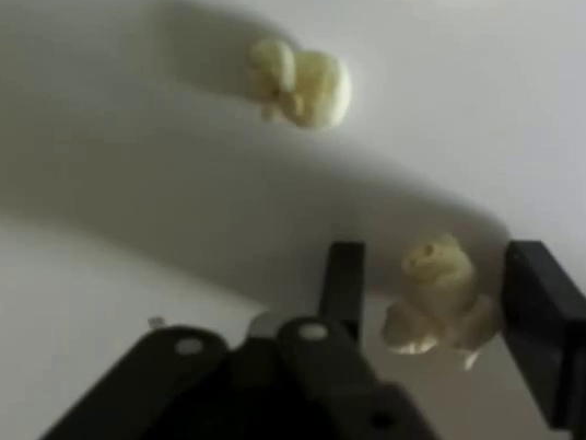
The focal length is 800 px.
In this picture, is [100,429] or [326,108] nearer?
[100,429]

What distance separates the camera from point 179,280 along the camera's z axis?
0.554 feet

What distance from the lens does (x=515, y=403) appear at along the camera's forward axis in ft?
0.59

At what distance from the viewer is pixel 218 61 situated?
0.16 metres

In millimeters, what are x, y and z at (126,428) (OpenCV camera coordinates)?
(-21, 26, 101)

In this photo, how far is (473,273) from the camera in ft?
0.54

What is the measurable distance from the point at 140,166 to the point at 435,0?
2.68 inches

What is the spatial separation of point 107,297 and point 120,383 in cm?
6.0

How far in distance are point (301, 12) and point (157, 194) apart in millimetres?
47

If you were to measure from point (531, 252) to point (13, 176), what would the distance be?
106mm

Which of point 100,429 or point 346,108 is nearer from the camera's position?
point 100,429

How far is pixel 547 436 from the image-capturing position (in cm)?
18.1

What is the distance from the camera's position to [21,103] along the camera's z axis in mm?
159

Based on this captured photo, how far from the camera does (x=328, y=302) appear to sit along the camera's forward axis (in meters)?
0.14

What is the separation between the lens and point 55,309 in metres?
0.17

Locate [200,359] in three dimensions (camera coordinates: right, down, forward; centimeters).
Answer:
(-1.3, 2.0, 11.6)

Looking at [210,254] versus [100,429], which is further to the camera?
[210,254]

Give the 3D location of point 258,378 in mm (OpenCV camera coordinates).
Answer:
(-5, 24, 122)

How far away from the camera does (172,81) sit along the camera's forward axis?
16.0cm

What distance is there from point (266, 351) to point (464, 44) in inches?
2.98

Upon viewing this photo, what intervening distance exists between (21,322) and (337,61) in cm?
8.5
